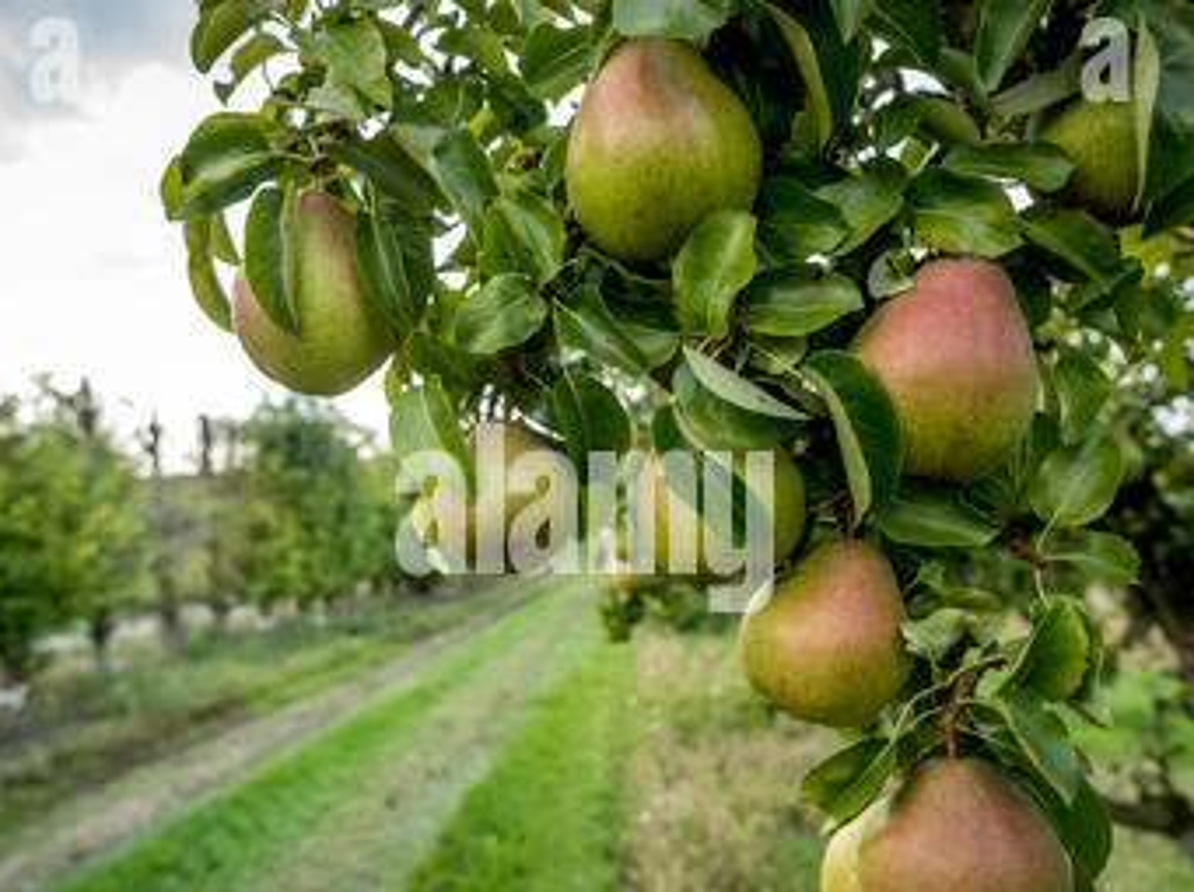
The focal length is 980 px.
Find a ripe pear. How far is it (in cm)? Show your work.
Pixel: (950, 879)
Edges: (821, 879), (1069, 876)
Apparent span = sqrt((1069 - 821)^2 + (879 - 876)^2) = 248 px
Real span ≈ 8.0 cm
Distance from the camera = focal length * real span / apparent span = 980 * 8.0 / 248 = 31.6 cm
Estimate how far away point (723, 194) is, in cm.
30.9
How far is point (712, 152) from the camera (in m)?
0.307
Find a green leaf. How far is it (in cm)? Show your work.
Pixel: (859, 425)
Edges: (835, 351), (884, 501)
Apparent span = sqrt((884 - 835)^2 + (501 - 351)^2) = 158 px
Real span ≈ 4.9 cm
Distance from the camera = focal length * real span / apparent span = 980 * 4.9 / 158 = 30.4 cm
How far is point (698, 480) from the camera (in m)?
0.307
